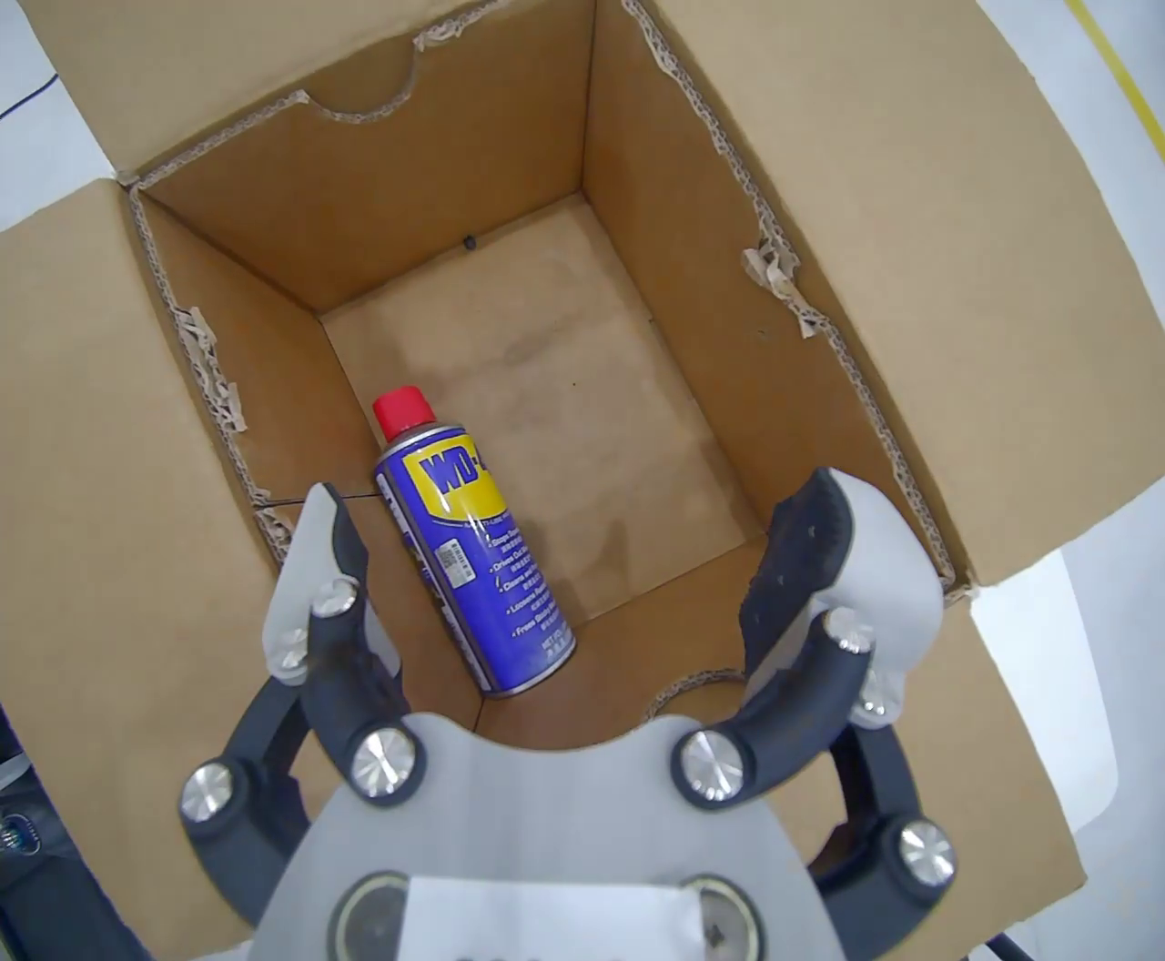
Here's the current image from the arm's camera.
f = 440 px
[INFO] the can near (469, 547) physical width: 6cm
[INFO] the can near (469, 547) real-world length: 20cm
